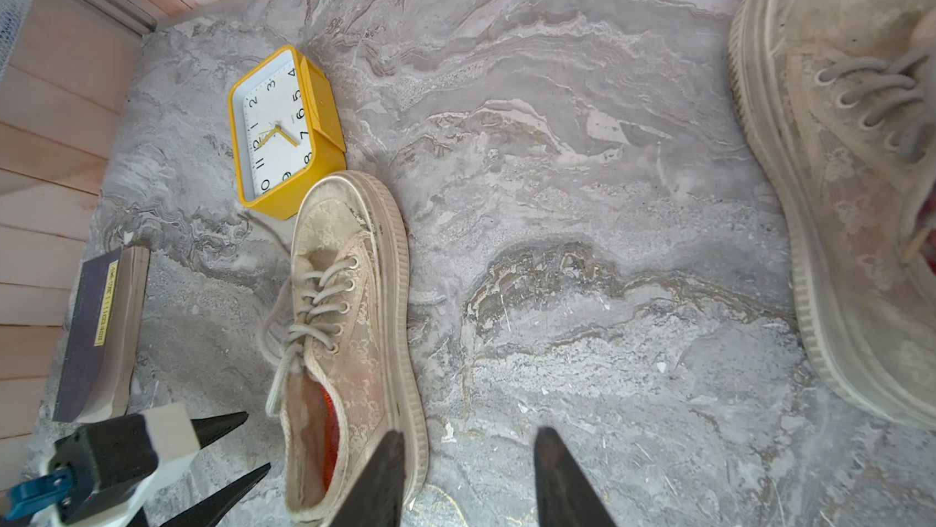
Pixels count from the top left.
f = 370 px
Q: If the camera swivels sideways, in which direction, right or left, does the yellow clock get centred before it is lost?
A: left
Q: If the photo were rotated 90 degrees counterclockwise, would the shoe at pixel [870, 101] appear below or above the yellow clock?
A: above
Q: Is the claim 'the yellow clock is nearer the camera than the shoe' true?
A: no
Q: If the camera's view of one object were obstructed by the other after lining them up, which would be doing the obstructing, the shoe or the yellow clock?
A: the shoe
